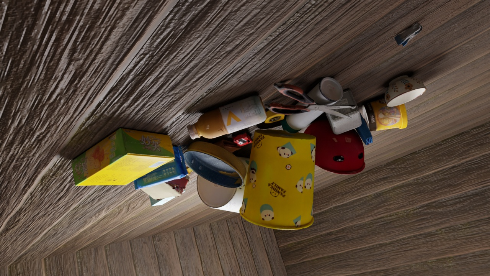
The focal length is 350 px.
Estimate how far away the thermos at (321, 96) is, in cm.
95.1
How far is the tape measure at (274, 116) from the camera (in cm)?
96.4
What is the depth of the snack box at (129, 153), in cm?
88.9
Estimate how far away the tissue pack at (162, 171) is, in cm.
100.4
